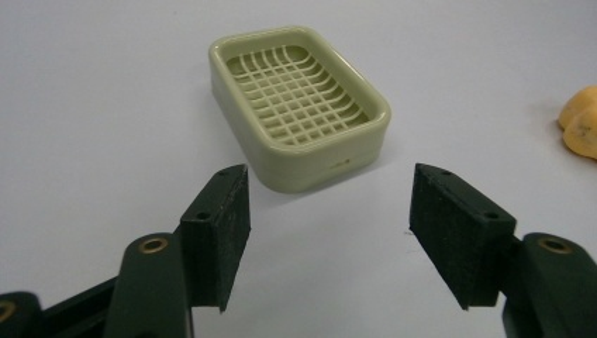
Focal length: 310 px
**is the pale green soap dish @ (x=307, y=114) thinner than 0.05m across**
nope

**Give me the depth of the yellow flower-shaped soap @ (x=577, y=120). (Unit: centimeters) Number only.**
20.7

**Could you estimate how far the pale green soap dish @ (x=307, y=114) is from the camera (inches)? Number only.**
7.7

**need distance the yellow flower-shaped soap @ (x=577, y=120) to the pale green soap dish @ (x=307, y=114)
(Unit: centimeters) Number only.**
18.5

